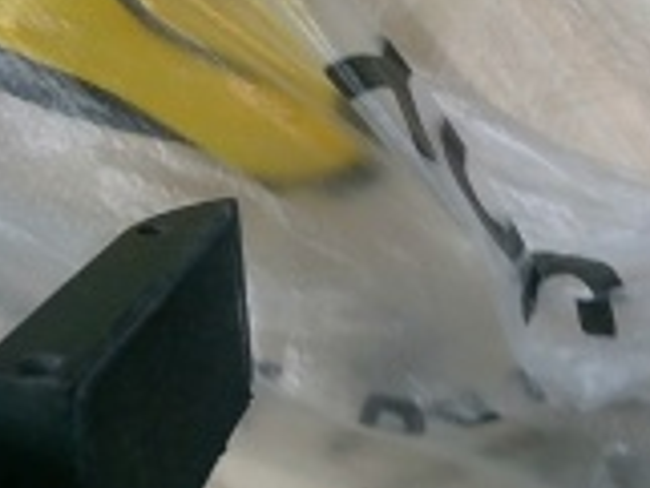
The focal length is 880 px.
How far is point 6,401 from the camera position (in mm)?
68

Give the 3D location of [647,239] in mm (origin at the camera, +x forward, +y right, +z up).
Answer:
(164, 63, 1)

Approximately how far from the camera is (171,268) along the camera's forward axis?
8.3cm

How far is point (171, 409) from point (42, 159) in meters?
0.117

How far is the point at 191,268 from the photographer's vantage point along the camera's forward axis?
3.34 inches

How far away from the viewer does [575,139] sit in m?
0.173

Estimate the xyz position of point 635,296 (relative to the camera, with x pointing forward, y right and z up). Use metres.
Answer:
(0.161, 0.059, -0.010)

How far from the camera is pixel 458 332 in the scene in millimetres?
163

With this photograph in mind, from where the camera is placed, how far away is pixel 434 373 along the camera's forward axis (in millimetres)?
161

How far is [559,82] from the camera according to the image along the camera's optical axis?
177mm

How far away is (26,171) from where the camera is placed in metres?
0.188

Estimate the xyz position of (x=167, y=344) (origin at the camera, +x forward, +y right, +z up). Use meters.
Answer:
(0.081, -0.013, -0.009)

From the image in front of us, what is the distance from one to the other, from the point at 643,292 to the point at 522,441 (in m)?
0.037

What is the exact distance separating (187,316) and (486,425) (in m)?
0.088

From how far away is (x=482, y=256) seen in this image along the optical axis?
16.6 centimetres
